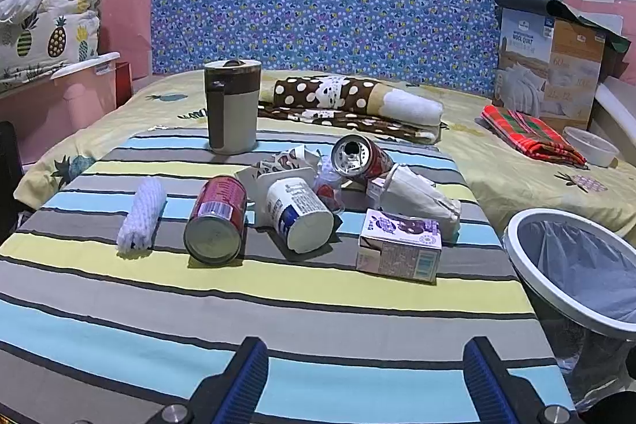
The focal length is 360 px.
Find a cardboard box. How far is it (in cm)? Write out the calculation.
Position in the image: (396, 246)
Edges: (359, 238), (440, 253)
Span in pixels = √((440 - 359)² + (253 - 238)²) = 82 px
Real span ≈ 6.8 cm
Distance = focal length × real span / span in pixels = 360 × 6.8 / 82 = 29.9 cm
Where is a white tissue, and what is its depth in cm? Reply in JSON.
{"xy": [136, 233], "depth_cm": 27.3}
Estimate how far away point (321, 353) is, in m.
0.23
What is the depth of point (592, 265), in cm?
45.8
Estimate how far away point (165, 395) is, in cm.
18.1
